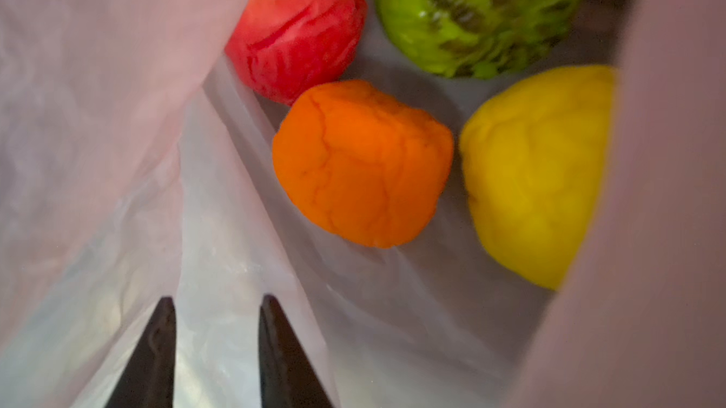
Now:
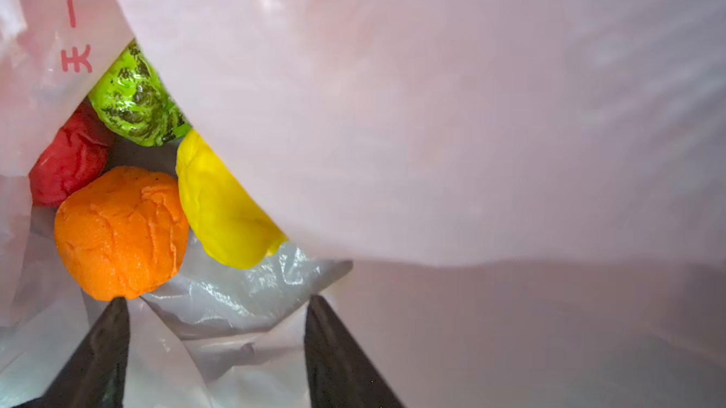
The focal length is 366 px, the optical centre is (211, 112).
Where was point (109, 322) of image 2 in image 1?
on the gripper
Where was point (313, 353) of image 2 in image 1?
on the gripper
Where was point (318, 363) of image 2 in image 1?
on the gripper
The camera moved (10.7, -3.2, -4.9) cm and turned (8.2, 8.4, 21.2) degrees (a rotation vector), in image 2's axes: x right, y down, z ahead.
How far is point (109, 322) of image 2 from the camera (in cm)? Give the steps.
Match in image 1: it moves with the camera, so can't triangulate
Depth by eye ≈ 8.3 cm
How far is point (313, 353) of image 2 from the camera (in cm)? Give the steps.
Match in image 1: it moves with the camera, so can't triangulate
Depth by eye ≈ 8.8 cm
